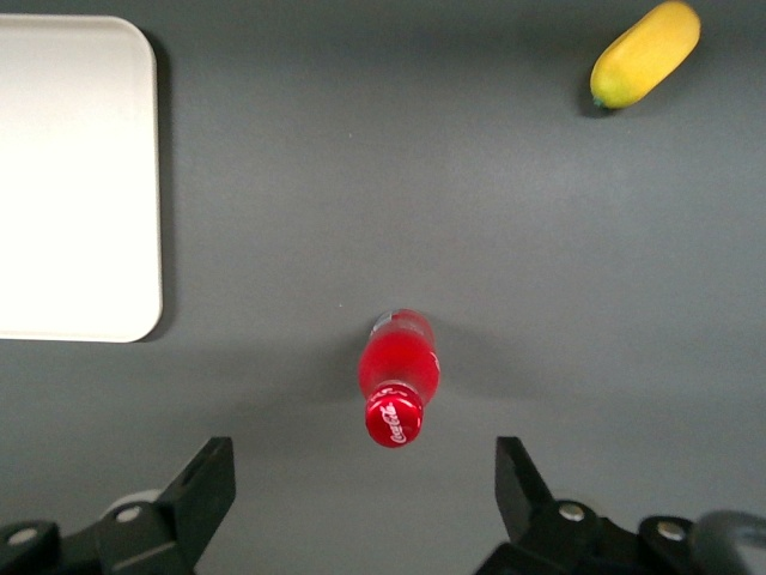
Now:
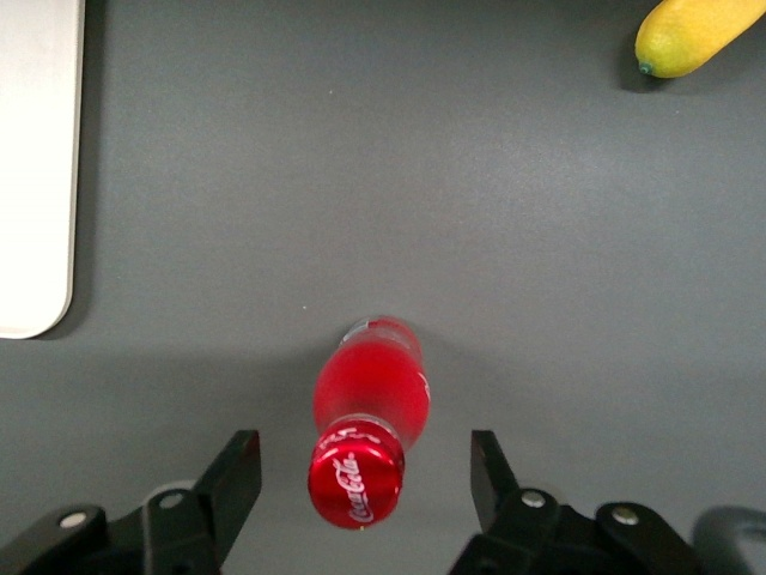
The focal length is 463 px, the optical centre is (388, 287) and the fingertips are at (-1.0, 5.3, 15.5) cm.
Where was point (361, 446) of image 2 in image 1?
[396, 398]
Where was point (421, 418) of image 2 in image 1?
[434, 384]
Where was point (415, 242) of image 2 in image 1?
[424, 249]
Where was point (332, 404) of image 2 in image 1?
[372, 375]
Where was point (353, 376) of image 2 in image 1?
[385, 357]
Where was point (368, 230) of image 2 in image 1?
[386, 242]
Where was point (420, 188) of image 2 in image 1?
[425, 206]
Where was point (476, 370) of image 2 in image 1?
[477, 347]
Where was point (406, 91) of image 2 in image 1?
[409, 130]
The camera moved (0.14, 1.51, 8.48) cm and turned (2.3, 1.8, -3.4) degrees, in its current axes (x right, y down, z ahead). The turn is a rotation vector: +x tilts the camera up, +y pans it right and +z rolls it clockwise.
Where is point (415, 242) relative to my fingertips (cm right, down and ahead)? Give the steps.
Same point in image 1: (424, 249)
Lens distortion: small
With the camera's turn undone = (424, 249) rotated by (-2.3, -1.8, 3.4) degrees = (411, 269)
Shift in y = 269 - 242 = 27 px
Pixels from centre = 269 - 287 = -18 px
Depth = (focal length * move down - pixels from centre * move ahead) / shift = (463 * 1.51 - (-18) * 8.48) / 27 = (699.13 - (-152.64)) / 27 = 851.77 / 27 = 31.5 cm
Right of the camera = (x - centre x) * depth / focal length = (415 - 388) * 31.5 / 463 = 1.8 cm
Down from the camera = (y - centre y) * depth / focal length = (242 - 287) * 31.5 / 463 = -3.1 cm
From the fingertips = (right, down, depth) - fingertips = (1.8, -3.1, 31.5) - (-1.0, 5.3, 15.5) = (2.8, -8.4, 16.0) cm
Between the fingers? no
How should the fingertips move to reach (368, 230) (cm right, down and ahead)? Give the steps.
Same point in image 1: (386, 242)
Lens distortion: small
With the camera's turn undone = (386, 242) rotated by (-2.3, -1.8, 3.4) degrees = (374, 260)
Shift in y = 260 - 230 = 30 px
Pixels from centre = 260 - 287 = -27 px
Depth = (focal length * move down - pixels from centre * move ahead) / shift = (463 * 1.51 - (-27) * 8.48) / 30 = (699.13 - (-228.96)) / 30 = 928.09 / 30 = 30.9 cm
Right of the camera = (x - centre x) * depth / focal length = (368 - 388) * 30.9 / 463 = -1.3 cm
Down from the camera = (y - centre y) * depth / focal length = (230 - 287) * 30.9 / 463 = -3.8 cm
From the fingertips = (right, down, depth) - fingertips = (-1.3, -3.8, 30.9) - (-1.0, 5.3, 15.5) = (-0.3, -9.1, 15.4) cm
Between the fingers? no
